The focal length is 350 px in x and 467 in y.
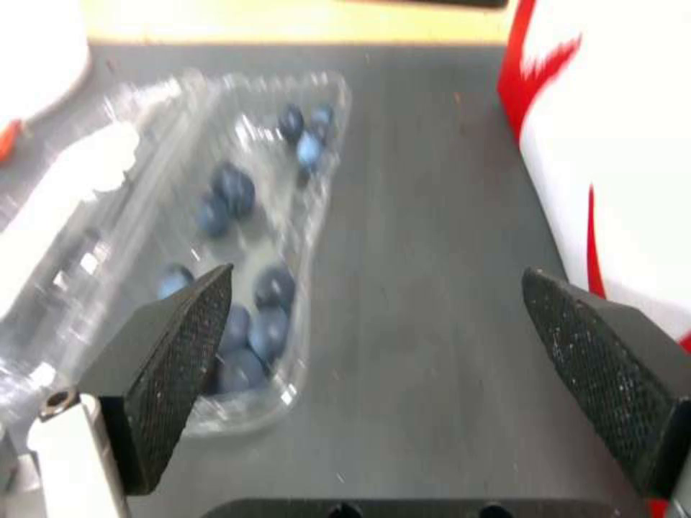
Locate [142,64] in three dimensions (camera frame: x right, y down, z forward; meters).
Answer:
(-0.210, -0.153, 0.359)

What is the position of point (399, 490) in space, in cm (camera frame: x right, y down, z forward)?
(2.1, 6.8, 14.0)

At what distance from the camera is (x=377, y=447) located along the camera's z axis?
148 mm

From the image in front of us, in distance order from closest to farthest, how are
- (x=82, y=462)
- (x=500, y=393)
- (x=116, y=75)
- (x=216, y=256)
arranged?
(x=82, y=462)
(x=500, y=393)
(x=216, y=256)
(x=116, y=75)

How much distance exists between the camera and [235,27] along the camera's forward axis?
40.5cm

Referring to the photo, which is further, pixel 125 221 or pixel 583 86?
pixel 125 221

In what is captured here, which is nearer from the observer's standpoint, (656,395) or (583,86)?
(656,395)

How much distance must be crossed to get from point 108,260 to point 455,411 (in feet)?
0.68

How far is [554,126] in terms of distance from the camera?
178 millimetres

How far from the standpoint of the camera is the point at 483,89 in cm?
30.8

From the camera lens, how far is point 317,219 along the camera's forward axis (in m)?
0.23

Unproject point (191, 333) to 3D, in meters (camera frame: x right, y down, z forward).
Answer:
(-0.040, 0.014, 0.091)

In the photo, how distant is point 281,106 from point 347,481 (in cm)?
24.0

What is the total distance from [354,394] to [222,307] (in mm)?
74

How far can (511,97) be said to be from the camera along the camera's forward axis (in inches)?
10.21

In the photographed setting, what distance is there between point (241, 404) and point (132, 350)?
91 mm

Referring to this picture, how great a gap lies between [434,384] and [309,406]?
5.8cm

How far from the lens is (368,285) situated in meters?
0.20

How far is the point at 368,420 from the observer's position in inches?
6.08

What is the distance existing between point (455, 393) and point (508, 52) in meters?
0.21

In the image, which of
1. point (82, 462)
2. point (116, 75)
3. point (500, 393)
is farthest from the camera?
point (116, 75)

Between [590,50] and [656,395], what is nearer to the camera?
[656,395]

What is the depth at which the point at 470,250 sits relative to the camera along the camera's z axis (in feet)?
0.68
